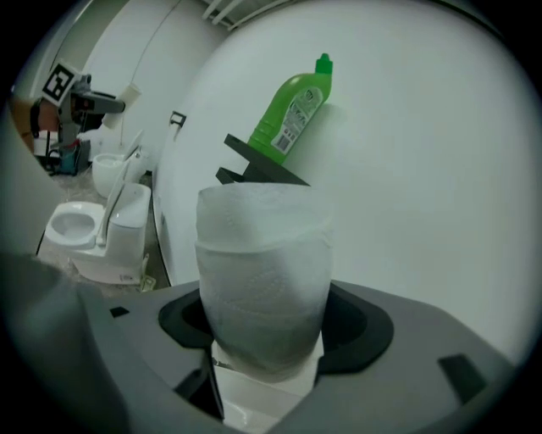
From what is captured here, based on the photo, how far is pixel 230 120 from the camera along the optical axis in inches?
14.68

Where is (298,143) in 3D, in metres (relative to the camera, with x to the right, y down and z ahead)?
(0.052, -0.141, 0.231)

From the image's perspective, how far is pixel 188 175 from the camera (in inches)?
21.10

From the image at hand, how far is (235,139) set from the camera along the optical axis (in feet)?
0.671

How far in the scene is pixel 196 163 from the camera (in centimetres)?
49.3

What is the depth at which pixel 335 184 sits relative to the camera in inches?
7.51

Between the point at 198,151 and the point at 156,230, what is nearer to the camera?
the point at 198,151

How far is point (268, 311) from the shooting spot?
62 mm

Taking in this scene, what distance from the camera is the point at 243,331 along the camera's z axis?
62 millimetres

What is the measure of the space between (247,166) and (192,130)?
0.616m

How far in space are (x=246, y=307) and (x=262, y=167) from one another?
0.150 meters

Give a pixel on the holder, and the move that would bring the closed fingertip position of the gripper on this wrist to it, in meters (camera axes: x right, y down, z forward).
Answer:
(262, 169), offset (-0.005, -0.113, 0.054)

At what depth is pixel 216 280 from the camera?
63mm

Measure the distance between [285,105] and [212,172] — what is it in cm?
33.6

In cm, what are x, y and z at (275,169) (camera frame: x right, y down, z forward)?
(0.4, -5.5, 15.0)

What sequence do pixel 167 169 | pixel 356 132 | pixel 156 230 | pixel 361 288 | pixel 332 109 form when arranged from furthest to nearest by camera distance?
pixel 156 230 > pixel 167 169 > pixel 332 109 > pixel 356 132 > pixel 361 288

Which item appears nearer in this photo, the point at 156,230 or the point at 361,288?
the point at 361,288

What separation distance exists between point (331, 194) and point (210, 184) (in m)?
0.382
